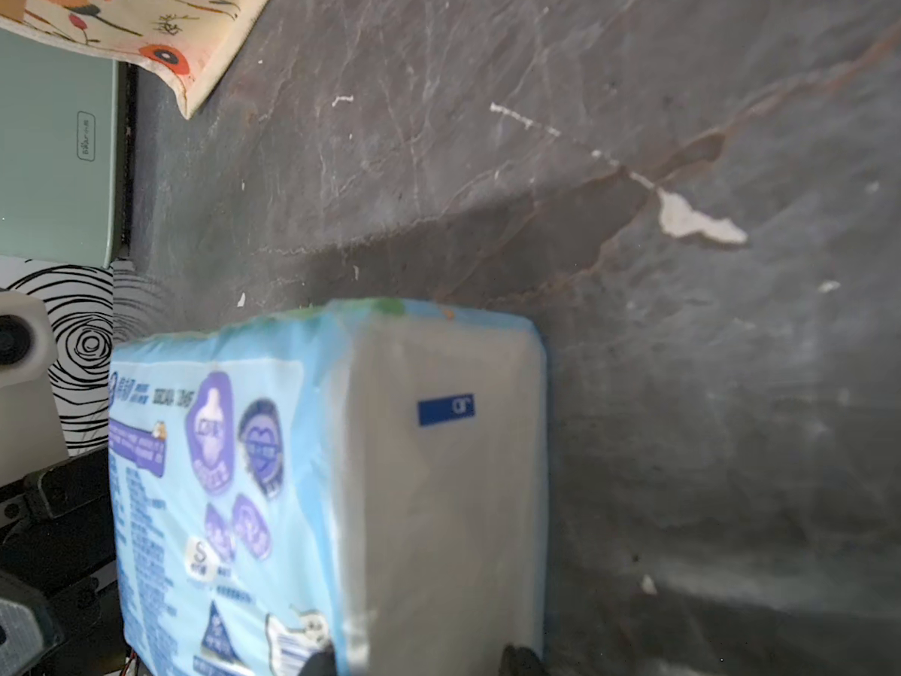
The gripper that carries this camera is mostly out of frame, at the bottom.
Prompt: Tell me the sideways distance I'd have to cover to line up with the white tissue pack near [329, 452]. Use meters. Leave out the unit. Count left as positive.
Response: 0.015

